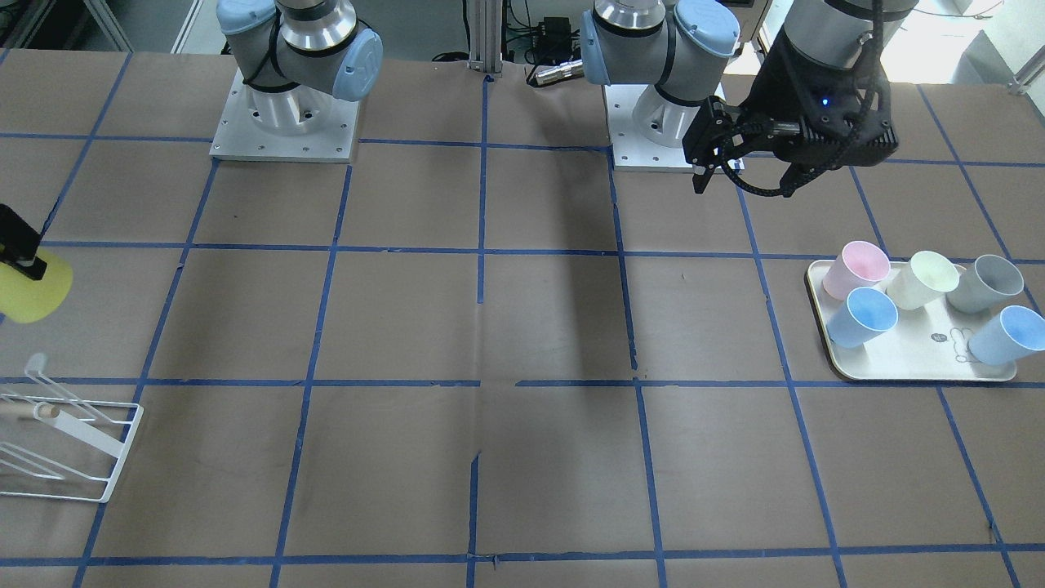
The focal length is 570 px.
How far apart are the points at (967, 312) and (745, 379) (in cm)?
41.5
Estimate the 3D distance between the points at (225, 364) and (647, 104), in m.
0.852
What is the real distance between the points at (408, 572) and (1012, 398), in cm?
93.5
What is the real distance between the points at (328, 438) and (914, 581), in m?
0.806
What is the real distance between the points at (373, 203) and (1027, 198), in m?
1.233
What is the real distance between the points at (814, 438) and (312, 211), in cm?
88.5
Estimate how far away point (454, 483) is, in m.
0.775
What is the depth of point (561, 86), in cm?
116.7
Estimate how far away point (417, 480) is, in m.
0.776
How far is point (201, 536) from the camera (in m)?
0.730
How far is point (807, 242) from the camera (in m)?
1.010
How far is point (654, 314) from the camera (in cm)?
92.7
